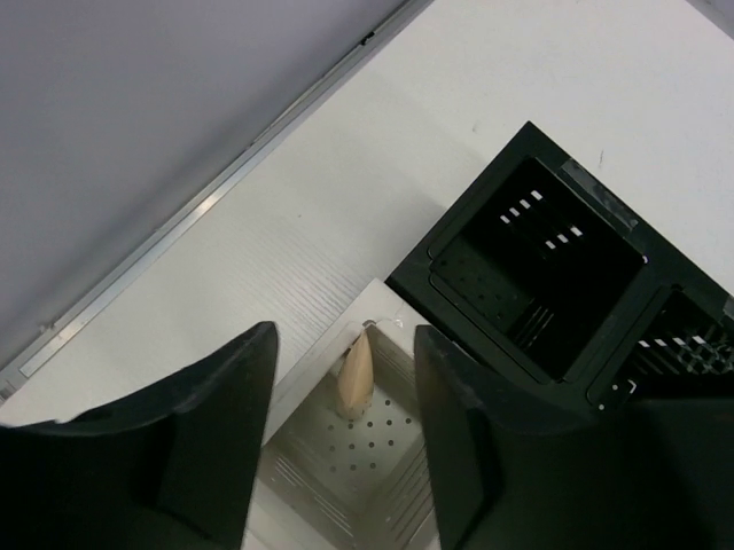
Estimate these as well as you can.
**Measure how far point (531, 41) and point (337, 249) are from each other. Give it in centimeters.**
Estimated: 24.9 cm.

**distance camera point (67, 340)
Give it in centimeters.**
Its depth is about 29.3 cm.

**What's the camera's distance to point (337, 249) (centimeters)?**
Depth: 32.1 cm.

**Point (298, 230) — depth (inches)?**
The camera is 12.6 in from point (298, 230).

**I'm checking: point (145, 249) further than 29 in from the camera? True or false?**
False.

